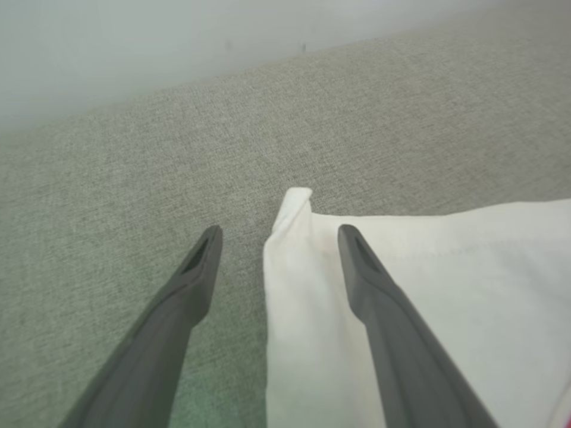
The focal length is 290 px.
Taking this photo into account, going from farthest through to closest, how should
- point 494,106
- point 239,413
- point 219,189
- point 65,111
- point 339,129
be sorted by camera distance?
point 65,111
point 494,106
point 339,129
point 219,189
point 239,413

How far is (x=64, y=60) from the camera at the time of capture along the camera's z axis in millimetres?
245

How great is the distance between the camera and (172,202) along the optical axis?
0.12 m

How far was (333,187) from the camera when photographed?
0.13m

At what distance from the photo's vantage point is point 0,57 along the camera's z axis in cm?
22.1

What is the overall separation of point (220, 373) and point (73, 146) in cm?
12.6

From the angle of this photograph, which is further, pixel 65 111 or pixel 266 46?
pixel 266 46

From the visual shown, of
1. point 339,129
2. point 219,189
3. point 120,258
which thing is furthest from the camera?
point 339,129

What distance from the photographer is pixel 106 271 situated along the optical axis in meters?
0.10

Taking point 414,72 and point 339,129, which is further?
point 414,72

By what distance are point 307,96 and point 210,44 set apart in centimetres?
18.5

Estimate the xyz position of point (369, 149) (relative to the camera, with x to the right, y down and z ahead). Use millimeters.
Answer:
(42, -32, 146)

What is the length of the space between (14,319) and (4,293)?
0.038 ft

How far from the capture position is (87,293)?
0.10 m

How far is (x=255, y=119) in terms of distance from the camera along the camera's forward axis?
6.04 inches

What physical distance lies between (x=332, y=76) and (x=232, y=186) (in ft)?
0.34

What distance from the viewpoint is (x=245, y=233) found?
115 mm

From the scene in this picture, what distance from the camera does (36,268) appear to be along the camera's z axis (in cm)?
10.0

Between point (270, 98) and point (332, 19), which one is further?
point (332, 19)

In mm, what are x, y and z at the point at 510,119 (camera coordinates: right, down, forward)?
(132, -55, 170)

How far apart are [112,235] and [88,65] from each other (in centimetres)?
23.6

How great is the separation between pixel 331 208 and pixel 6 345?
126mm

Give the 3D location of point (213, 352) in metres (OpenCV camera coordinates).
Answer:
(-0.024, 0.046, 0.092)
